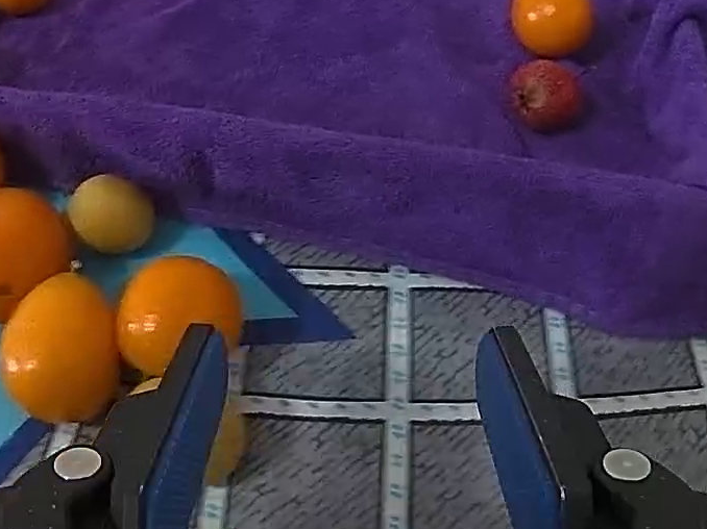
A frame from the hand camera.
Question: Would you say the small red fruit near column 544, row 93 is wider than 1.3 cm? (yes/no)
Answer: Yes.

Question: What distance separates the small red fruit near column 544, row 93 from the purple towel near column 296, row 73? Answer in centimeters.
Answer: 8.8

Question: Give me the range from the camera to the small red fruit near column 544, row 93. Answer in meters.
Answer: 0.198

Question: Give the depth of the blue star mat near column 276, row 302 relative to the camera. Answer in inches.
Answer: 6.8

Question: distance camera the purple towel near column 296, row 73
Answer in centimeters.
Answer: 23.0

